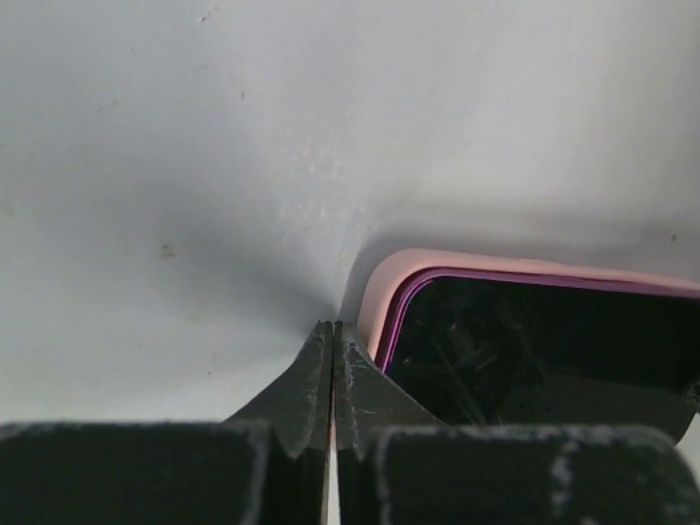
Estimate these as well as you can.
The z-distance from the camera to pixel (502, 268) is 15.2 centimeters.
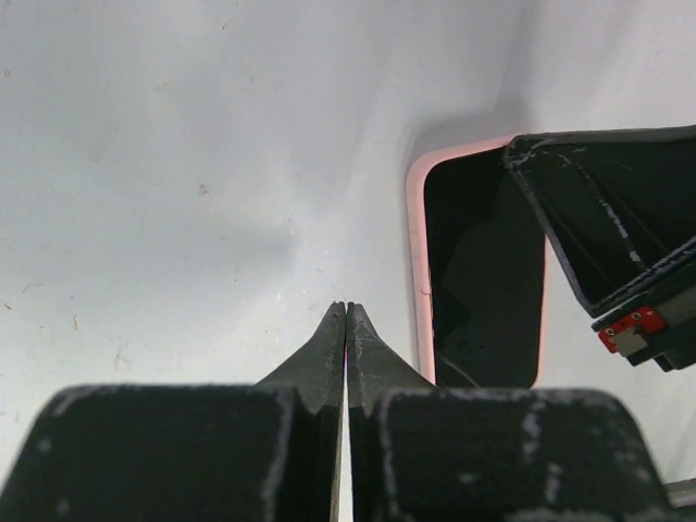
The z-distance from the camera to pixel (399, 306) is 20.3 centimeters.
